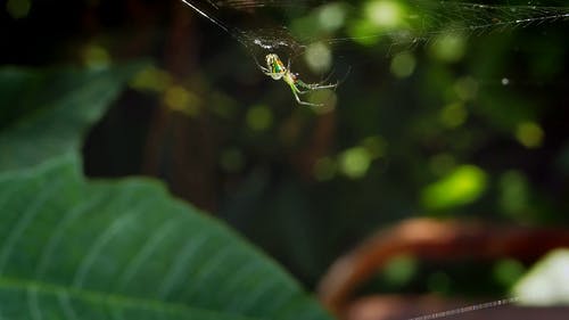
Along the viewing direction, how far away is the spider at 291,79?
a) 33 mm
b) 67 mm
c) 135 mm
d) 271 mm
=> d
